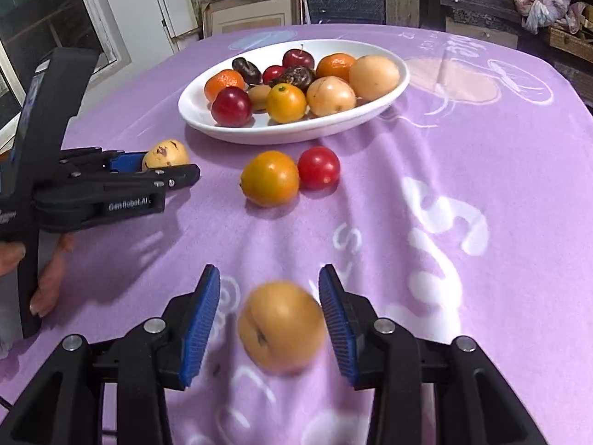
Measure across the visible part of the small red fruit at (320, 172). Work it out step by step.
Physical size ≈ 2.9 cm
Opposite edges: (315, 147), (323, 188)
Apparent size = √((323 − 315)² + (188 − 147)²) = 42 px
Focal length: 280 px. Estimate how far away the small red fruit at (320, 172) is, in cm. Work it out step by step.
Distance = focal length × physical size ÷ apparent size = 280 × 2.9 ÷ 42 = 19.3 cm
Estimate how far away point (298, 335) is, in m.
0.10
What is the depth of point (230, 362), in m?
0.13
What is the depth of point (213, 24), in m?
1.39
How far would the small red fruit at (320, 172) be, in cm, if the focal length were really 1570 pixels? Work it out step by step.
Distance = focal length × physical size ÷ apparent size = 1570 × 2.9 ÷ 42 = 108.4 cm
